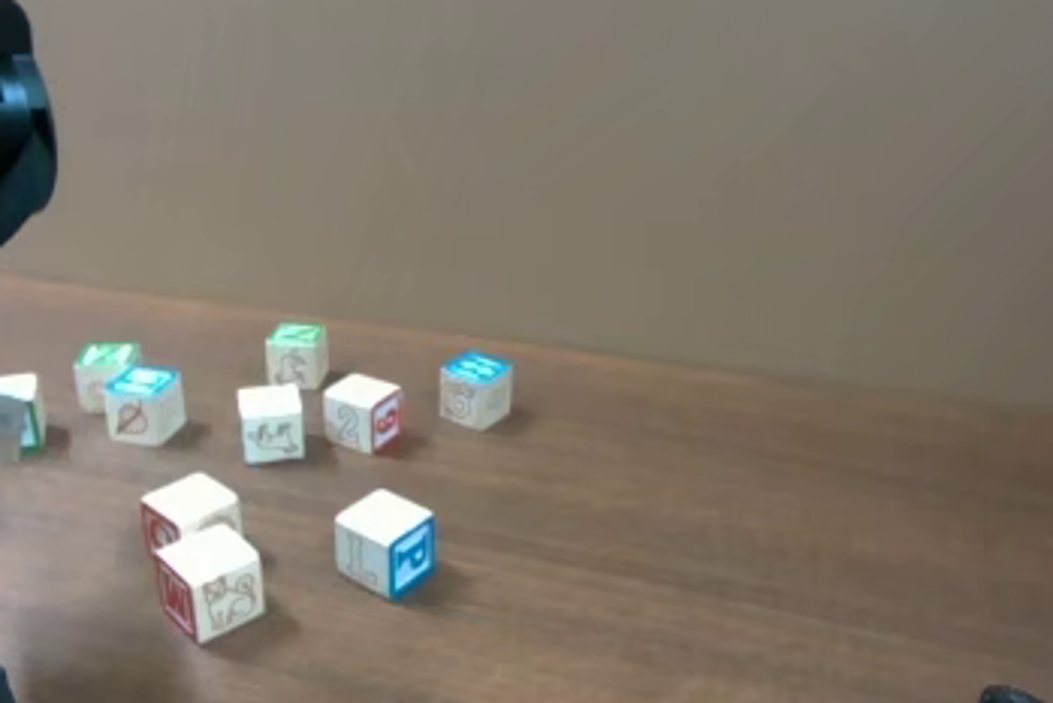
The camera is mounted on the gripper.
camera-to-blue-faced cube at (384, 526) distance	0.40 metres
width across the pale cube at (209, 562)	0.04 metres
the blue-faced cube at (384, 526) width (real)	0.05 metres
